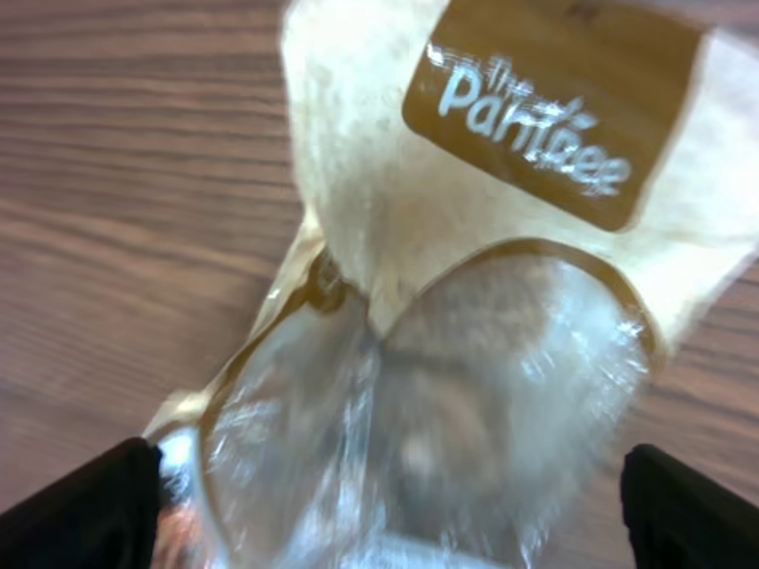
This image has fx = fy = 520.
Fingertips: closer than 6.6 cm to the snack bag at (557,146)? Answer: No
